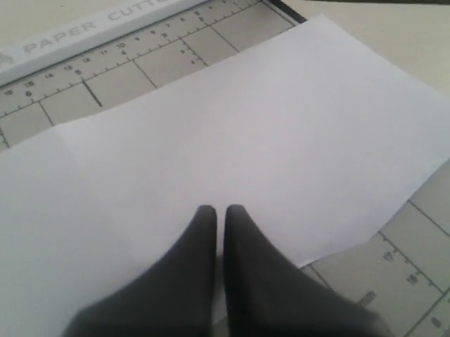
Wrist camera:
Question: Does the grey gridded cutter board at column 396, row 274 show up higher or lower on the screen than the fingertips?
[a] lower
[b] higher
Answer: a

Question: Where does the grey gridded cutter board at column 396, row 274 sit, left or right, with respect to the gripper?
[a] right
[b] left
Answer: a

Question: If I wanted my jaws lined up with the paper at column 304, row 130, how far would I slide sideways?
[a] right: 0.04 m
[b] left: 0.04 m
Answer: a

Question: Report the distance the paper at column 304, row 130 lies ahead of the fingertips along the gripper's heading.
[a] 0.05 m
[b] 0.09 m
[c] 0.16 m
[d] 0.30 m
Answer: a

